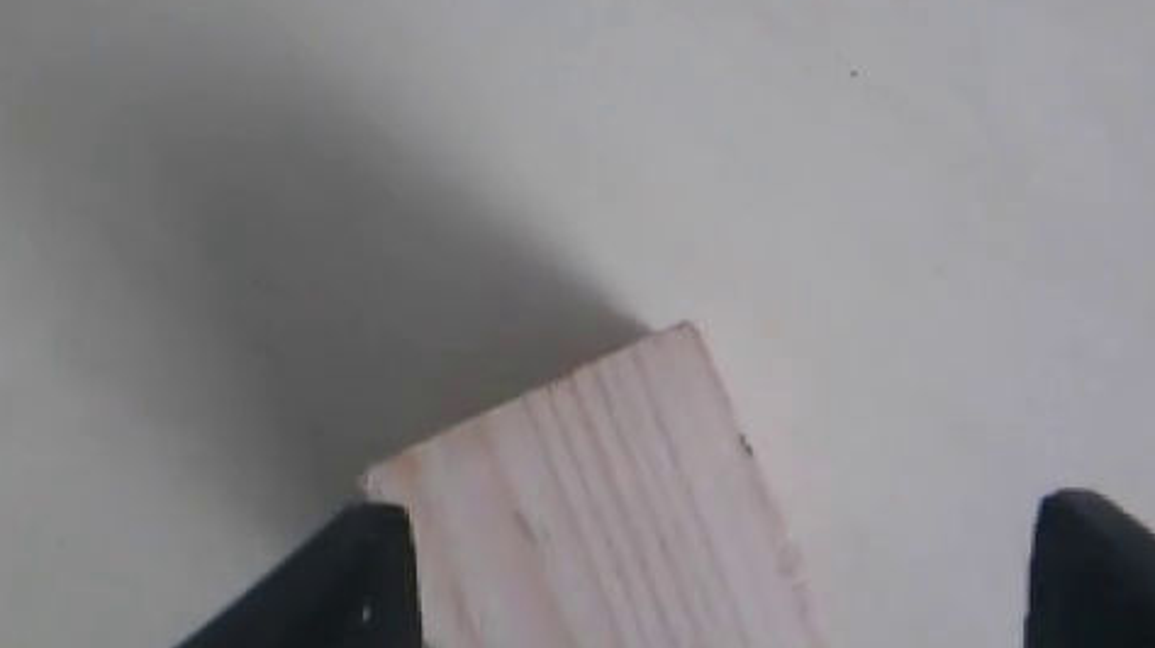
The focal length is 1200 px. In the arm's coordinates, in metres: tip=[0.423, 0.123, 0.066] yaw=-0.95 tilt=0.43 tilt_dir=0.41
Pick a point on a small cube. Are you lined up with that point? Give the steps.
Small cube: at (620, 605)
Going straight down, the gripper lands at: (687, 526)
Offset right in the picture ≈ -0.008 m
Offset up in the picture ≈ -0.010 m
Picture right, in the arm's axes = (cos(yaw), sin(yaw)) = (cos(-0.95), sin(-0.95)) = (0.582, -0.813)
Picture up, in the arm's axes = (-sin(yaw), cos(yaw)) = (0.813, 0.582)
Move = offset right × picture right + offset up × picture up = -0.008 × (0.582, -0.813) + (-0.010) × (0.813, 0.582) = (-0.013, 0.001) m
Target = tip + move = (0.423, 0.123) + (-0.013, 0.001) = (0.410, 0.124) m
Length of the move = √((-0.013)² + 0.001²) = 0.013 m
Lined up (within 0.02 m)? 0.013 < 0.02, so yes
